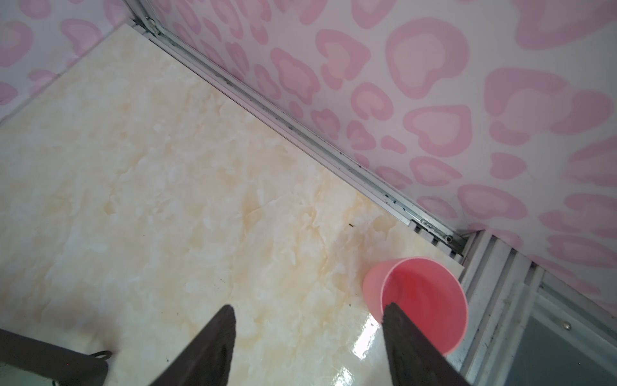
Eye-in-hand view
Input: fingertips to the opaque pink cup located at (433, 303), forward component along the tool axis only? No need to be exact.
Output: Something like 10 cm.
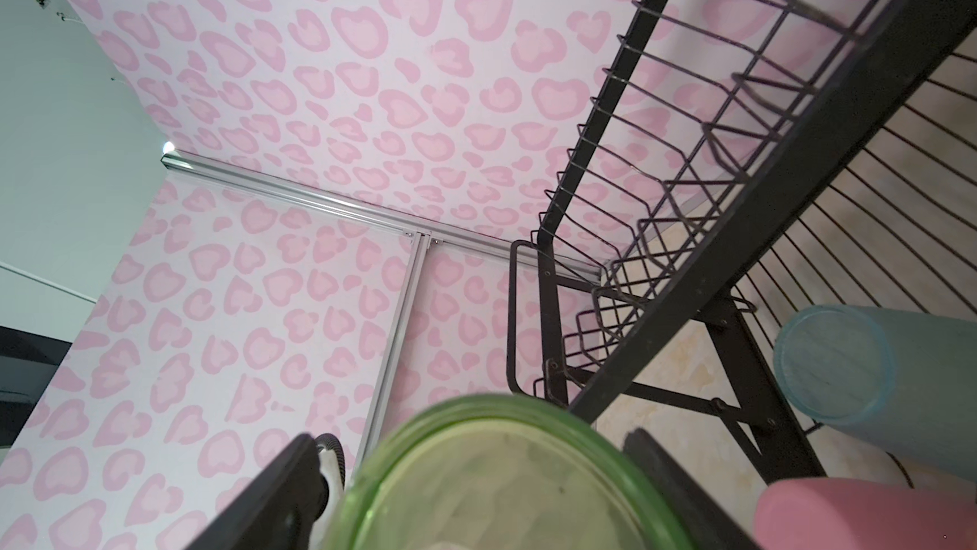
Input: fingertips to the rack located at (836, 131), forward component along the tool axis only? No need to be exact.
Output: Something like 6 cm.
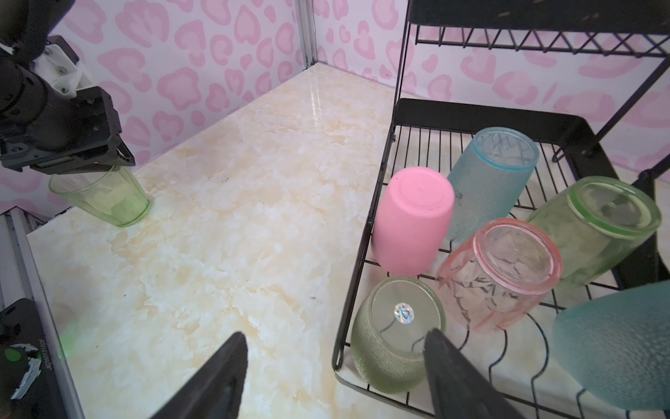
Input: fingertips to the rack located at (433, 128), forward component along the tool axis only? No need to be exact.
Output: Something like 39 cm.
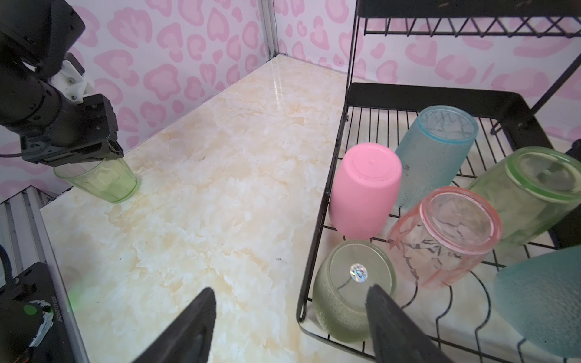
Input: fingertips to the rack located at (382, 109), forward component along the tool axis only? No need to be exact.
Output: Something like 38 cm.
